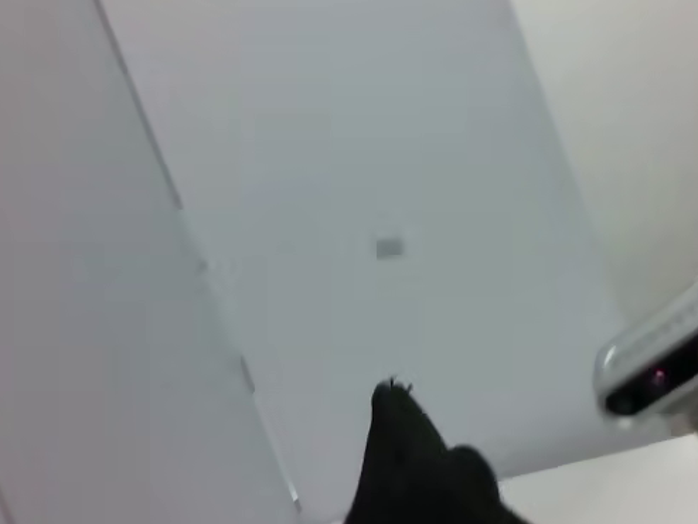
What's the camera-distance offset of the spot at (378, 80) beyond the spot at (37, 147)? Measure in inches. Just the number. 6.6
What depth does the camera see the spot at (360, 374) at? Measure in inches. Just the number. 38.6
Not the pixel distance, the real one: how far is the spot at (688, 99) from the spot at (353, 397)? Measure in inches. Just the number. 19.0
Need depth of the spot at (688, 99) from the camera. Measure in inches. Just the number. 36.2
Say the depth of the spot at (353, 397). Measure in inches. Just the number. 38.9
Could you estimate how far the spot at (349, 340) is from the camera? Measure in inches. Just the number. 38.4
